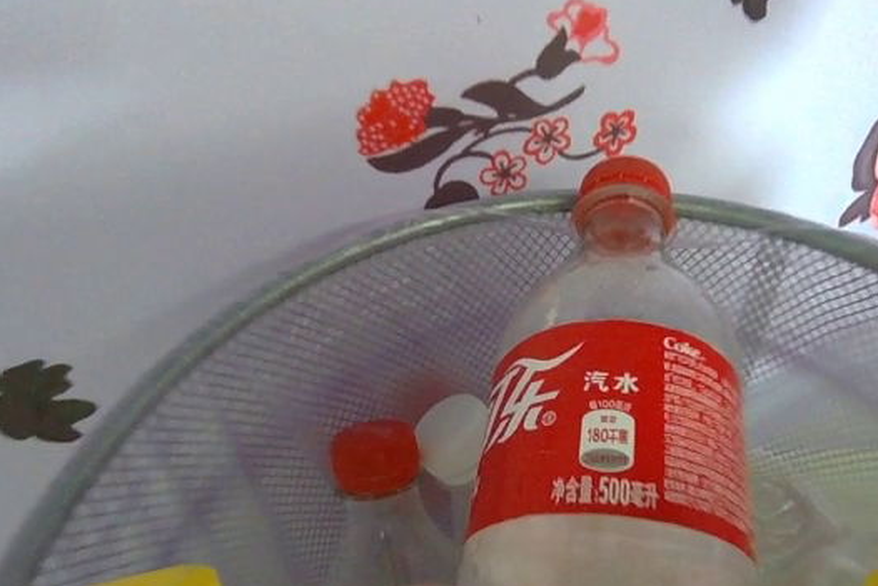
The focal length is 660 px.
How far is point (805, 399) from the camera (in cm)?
23.0
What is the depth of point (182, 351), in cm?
17.6
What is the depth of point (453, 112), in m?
0.246
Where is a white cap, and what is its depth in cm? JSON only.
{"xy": [451, 441], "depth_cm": 24.5}
